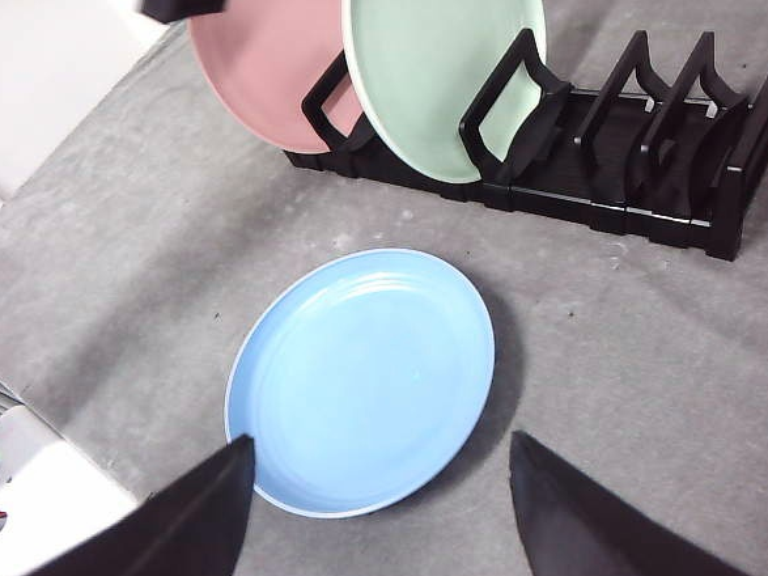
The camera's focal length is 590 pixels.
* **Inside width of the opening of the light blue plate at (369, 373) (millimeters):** 188
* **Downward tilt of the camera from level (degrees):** 48
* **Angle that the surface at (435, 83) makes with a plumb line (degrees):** 18
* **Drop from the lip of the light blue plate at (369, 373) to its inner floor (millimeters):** 20
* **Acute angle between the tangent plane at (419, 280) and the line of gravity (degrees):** 50
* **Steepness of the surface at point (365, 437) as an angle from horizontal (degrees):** 3
